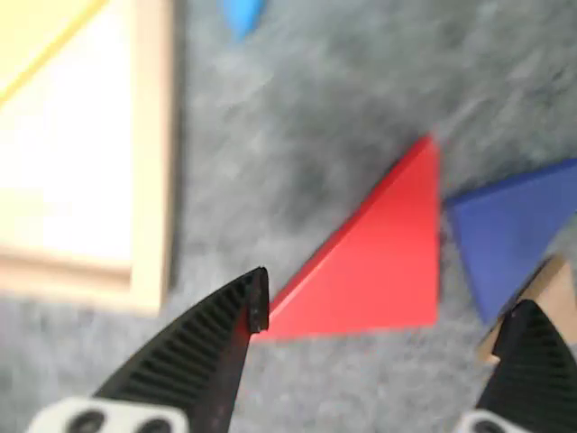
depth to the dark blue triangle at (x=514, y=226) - 13.0 centimetres
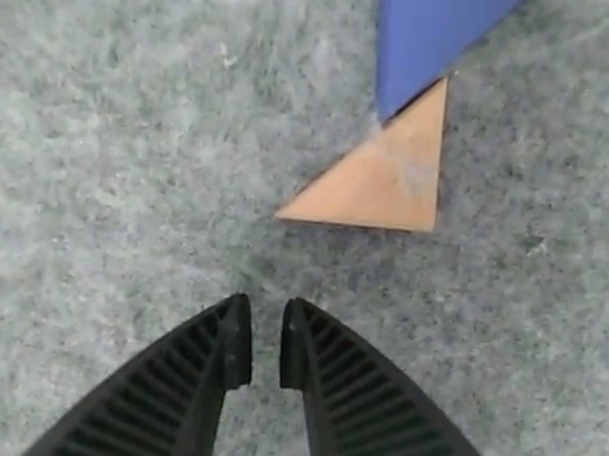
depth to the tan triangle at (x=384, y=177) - 12.8 centimetres
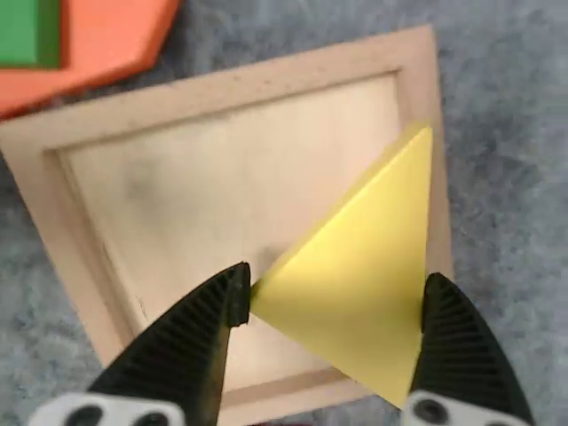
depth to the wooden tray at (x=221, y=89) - 11.5 centimetres
